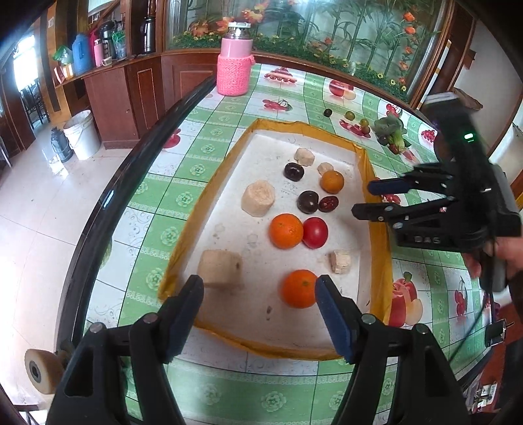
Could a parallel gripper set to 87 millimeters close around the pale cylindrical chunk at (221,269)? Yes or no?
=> yes
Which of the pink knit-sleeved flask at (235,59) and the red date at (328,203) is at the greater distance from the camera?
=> That's the pink knit-sleeved flask.
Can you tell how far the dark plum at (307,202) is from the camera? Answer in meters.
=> Looks like 0.227 meters.
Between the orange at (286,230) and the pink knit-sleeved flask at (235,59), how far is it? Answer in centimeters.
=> I'd say 37.6 centimeters.
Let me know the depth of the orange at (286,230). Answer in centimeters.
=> Approximately 19.1 centimeters.
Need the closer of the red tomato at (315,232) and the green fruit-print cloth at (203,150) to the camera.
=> The nearer one is the red tomato.
